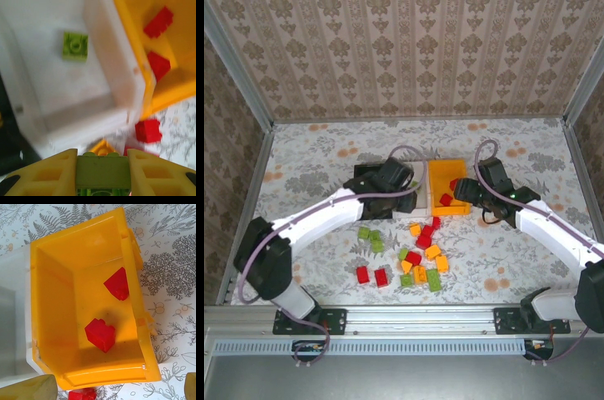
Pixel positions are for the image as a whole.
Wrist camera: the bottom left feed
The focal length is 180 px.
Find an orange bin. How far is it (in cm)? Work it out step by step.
Position in the image: (53, 295)
Opposite edges: (74, 226), (99, 385)
Size in the image = √((99 - 74)² + (385 - 226)²) = 161 px
Real size ≈ 18.1 cm
Depth = focal length · real size / size in the image = 180 · 18.1 / 161 = 20.2 cm
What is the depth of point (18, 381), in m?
0.227
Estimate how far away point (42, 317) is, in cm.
19.6
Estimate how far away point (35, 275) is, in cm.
20.2
